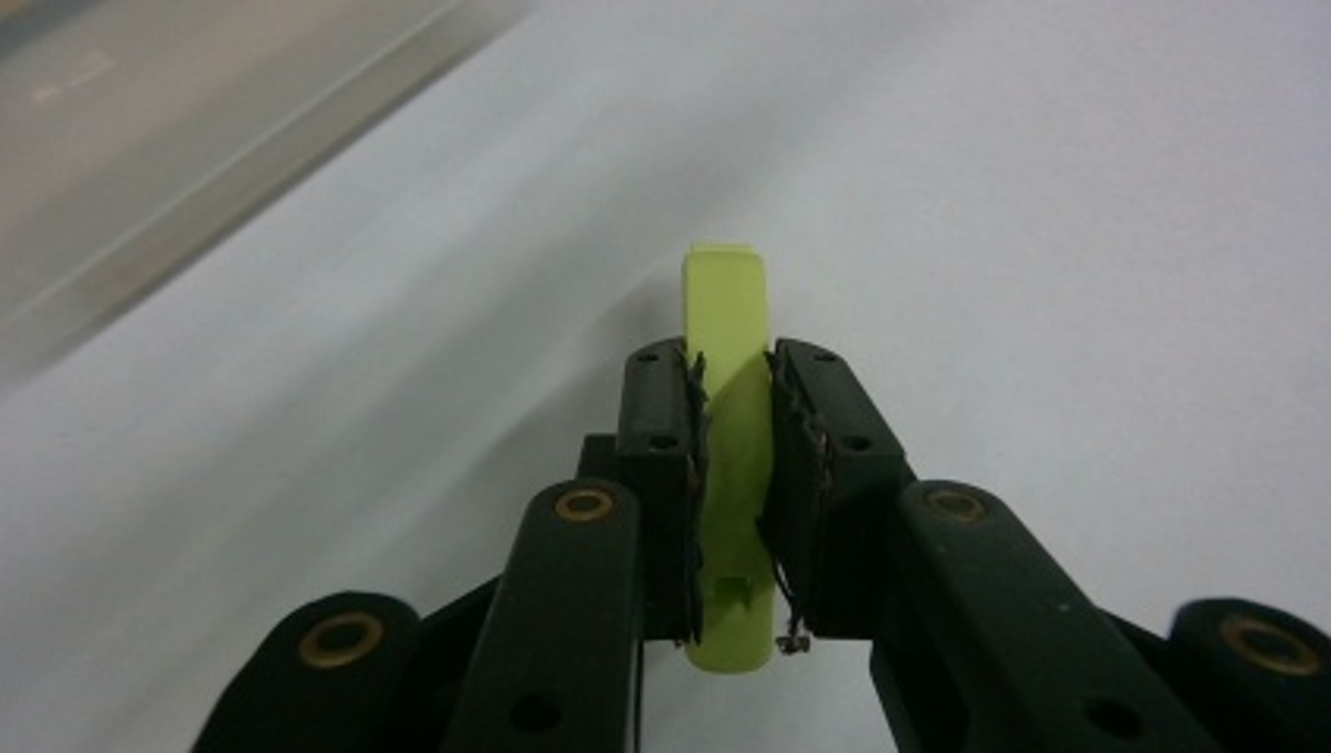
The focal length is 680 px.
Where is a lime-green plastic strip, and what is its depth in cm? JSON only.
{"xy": [723, 268], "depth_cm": 9.6}
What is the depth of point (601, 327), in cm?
13.4
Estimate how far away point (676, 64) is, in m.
0.15
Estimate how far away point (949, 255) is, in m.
0.14
